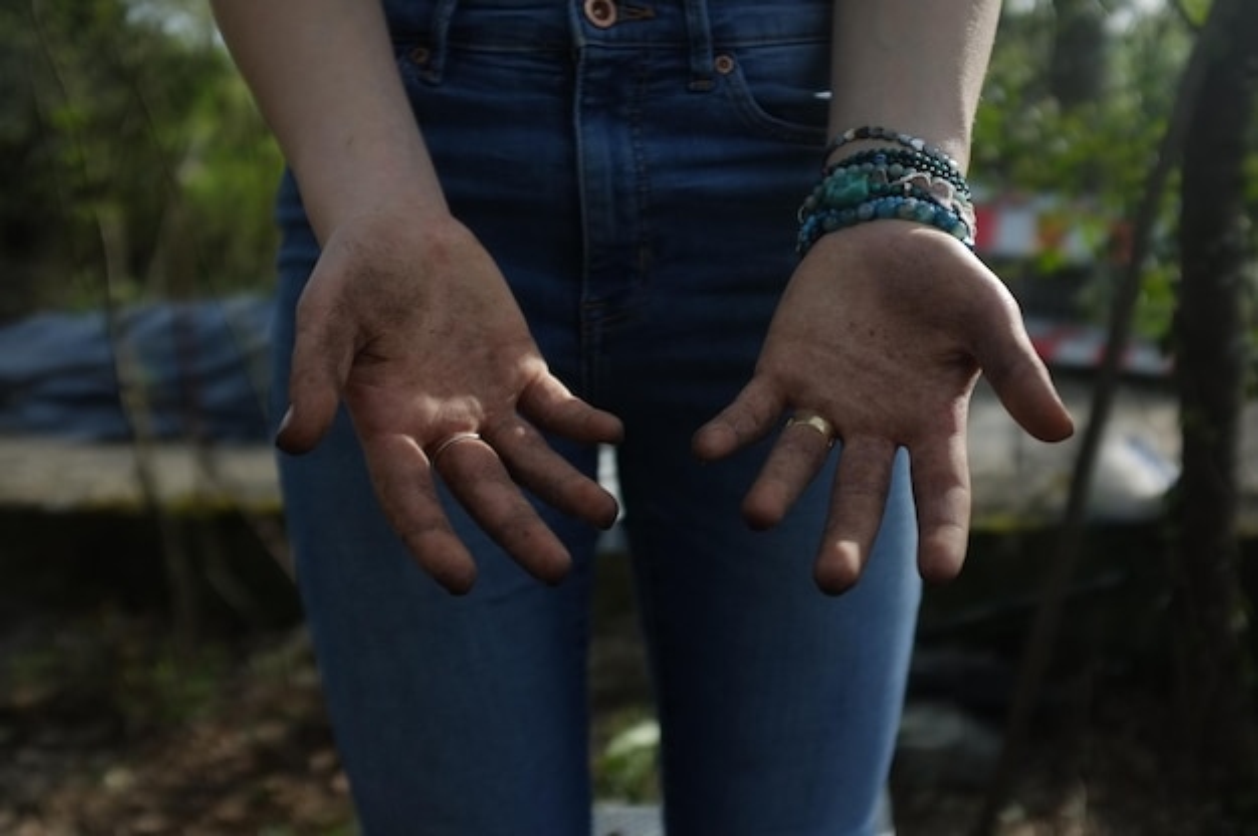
From the viewpoint of this photo, the turquoise beaded bracelet at (889,189) is 0.98m away.
Between the beaded bracelet at (881,214) and the turquoise beaded bracelet at (889,189), the distance is 0.01m.
The estimated depth of the point at (836,107) from the camera is 1.01m.
The z-distance from the camera to the beaded bracelet at (881,214) is 0.97m.
Relative to the camera, the point at (901,47) sits at a depth of 1.00m.
The camera sees the point at (648,77) at a depth of 1.02m.
In this image, the depth of the point at (579,288) is roughly 1.03m.
